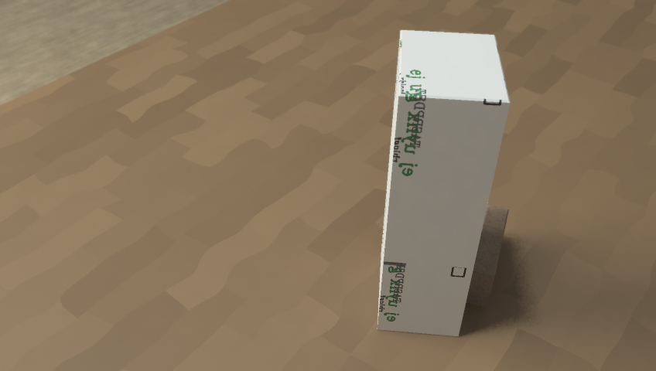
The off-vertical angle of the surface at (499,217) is 90 deg.
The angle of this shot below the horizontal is 39 deg.
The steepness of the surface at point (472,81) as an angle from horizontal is 0 deg.
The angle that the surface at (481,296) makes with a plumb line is 0 deg.
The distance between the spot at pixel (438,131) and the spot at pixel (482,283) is 13cm.
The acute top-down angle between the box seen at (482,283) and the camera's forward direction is 19 deg.
